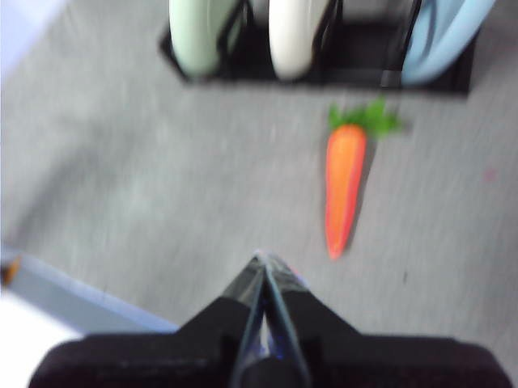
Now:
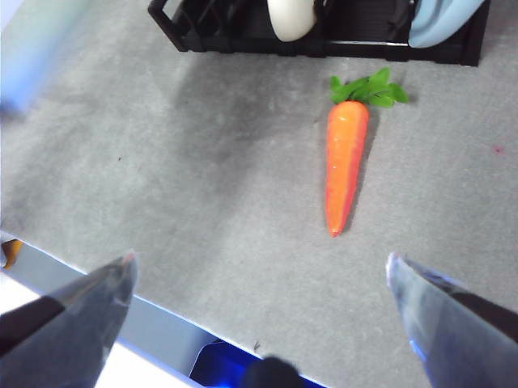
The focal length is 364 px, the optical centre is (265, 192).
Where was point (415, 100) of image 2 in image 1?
[409, 131]
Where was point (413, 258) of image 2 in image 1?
[413, 275]
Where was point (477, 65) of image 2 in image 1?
[466, 98]
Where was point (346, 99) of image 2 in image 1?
[346, 123]
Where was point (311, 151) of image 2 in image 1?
[312, 176]
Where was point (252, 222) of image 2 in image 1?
[255, 243]
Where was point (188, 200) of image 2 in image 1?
[191, 222]
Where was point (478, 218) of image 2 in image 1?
[473, 239]
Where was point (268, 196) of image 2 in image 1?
[270, 217]
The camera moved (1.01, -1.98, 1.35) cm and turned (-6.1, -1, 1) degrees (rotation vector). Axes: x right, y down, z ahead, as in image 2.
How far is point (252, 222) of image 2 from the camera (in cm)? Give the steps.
In image 1: (255, 243)
Lens distortion: small
Corrected for the turn = (255, 243) rotated by (6.1, 1, -1) degrees = (262, 204)
Shift in y = 204 − 222 = -18 px
Pixels from centre = 204 − 192 = 12 px
Depth = (focal length × move down − pixels from centre × move ahead) / shift = (364 × (-1.98) − 12 × 1.35) / (-18) = (-720.72 − 16.2) / (-18) = -736.92 / (-18) = 40.9 cm
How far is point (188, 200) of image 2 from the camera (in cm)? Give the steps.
In image 1: (191, 222)
Lens distortion: small
Corrected for the turn = (191, 222) rotated by (6.1, 1, -1) degrees = (198, 184)
Shift in y = 184 − 200 = -16 px
Pixels from centre = 184 − 192 = -8 px
Depth = (focal length × move down − pixels from centre × move ahead) / shift = (364 × (-1.98) − (-8) × 1.35) / (-16) = (-720.72 − (-10.8)) / (-16) = -709.92 / (-16) = 44.4 cm
